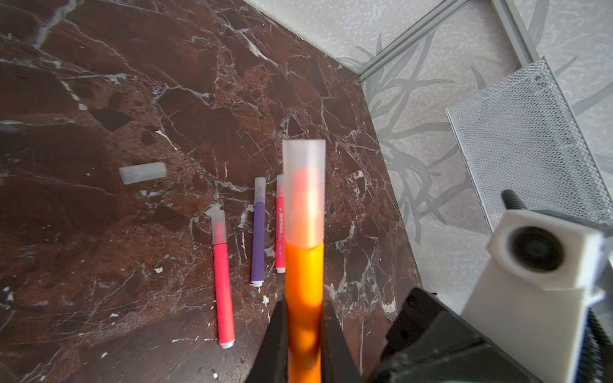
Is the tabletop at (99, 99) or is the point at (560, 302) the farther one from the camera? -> the tabletop at (99, 99)
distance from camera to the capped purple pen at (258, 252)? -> 27.4 centimeters
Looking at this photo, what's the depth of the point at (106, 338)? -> 17.2 centimeters
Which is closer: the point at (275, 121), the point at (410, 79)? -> the point at (275, 121)
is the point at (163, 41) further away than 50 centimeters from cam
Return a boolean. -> false
